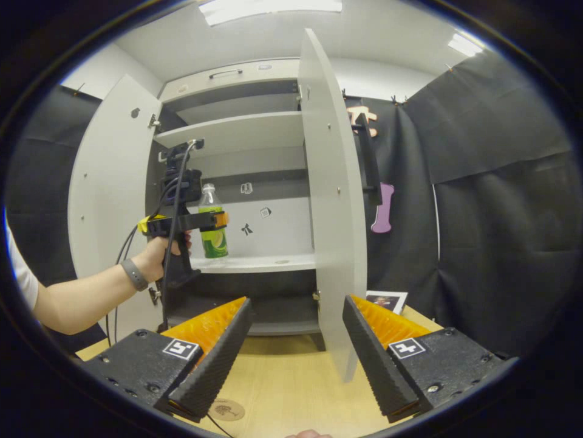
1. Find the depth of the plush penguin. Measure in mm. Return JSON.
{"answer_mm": null}
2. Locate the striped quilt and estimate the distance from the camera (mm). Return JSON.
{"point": null, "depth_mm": null}
3. Locate a grey wristband and estimate the distance from the camera (mm). Return JSON.
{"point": [131, 272], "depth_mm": 224}
